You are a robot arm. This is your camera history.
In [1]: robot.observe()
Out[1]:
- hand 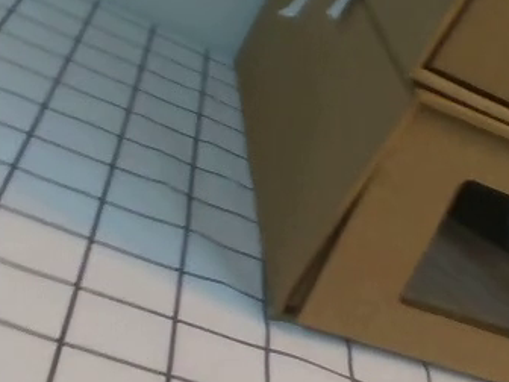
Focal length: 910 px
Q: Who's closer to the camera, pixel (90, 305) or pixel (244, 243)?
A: pixel (90, 305)
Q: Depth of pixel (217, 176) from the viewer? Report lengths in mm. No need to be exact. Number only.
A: 586
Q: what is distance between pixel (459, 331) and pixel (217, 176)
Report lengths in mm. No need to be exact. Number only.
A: 185
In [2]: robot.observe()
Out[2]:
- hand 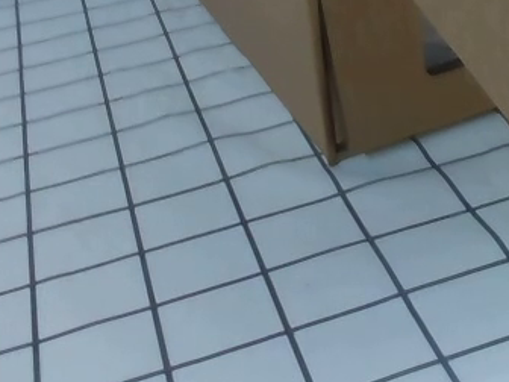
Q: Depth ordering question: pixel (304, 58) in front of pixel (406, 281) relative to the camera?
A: no
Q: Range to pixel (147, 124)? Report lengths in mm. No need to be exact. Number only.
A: 526
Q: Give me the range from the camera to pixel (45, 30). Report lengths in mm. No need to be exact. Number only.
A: 664
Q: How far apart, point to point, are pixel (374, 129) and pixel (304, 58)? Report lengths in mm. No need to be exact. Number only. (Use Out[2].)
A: 50
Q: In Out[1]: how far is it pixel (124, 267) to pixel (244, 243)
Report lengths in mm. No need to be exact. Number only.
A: 92
